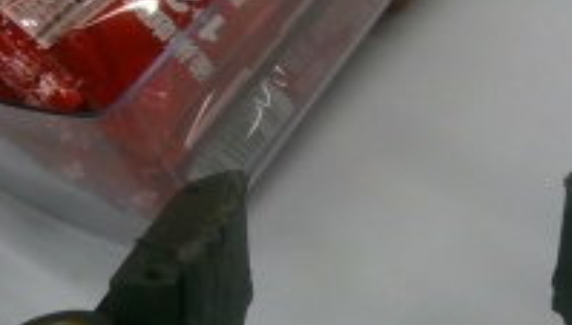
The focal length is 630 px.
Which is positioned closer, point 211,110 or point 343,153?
point 211,110

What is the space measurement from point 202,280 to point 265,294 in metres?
0.081

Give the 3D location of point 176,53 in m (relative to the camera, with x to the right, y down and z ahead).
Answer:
(-0.022, -0.022, 0.130)

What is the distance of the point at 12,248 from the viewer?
0.169 metres

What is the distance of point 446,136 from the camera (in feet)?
0.609

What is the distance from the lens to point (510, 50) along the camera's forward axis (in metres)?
0.211

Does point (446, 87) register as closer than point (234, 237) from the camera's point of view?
No

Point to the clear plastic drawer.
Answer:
[168, 136]

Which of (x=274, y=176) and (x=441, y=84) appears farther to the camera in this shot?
(x=441, y=84)

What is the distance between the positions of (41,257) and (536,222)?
0.130m

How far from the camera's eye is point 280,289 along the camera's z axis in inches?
6.10

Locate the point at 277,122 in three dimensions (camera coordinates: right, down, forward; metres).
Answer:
(-0.002, -0.011, 0.167)

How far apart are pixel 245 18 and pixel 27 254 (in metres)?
0.085

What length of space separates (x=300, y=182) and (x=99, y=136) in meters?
0.071

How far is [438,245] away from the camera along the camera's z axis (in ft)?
0.525

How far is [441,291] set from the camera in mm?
151

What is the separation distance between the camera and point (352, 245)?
6.38 inches

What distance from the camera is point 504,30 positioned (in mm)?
218
